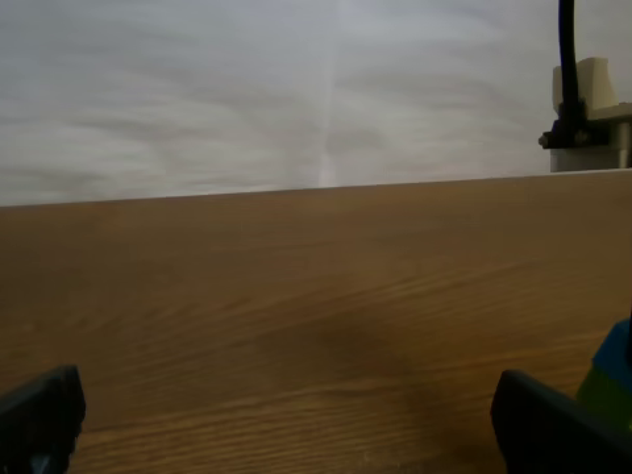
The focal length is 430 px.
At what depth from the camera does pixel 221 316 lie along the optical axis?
1.290 ft

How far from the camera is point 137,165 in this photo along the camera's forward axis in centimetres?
58.3

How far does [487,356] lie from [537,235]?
0.299 metres

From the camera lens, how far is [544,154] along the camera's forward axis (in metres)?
0.821

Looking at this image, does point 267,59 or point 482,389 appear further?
point 267,59

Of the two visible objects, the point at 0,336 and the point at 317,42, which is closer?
the point at 0,336

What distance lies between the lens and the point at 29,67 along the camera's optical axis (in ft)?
1.571

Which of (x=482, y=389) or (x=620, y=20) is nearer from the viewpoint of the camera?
(x=482, y=389)

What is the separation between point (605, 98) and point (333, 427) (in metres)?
0.253

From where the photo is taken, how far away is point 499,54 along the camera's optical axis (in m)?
0.683

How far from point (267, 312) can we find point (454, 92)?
0.492m

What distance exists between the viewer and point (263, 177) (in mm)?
657

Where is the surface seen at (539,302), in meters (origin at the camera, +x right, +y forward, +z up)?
(0.234, 0.468, -0.069)

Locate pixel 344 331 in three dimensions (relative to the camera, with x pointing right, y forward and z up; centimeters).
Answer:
(2.5, 39.3, -8.6)

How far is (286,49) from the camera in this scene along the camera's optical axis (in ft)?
1.882

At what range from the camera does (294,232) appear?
1.815 ft

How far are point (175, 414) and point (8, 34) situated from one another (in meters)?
0.465

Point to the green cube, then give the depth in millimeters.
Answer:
(605, 390), 238 millimeters
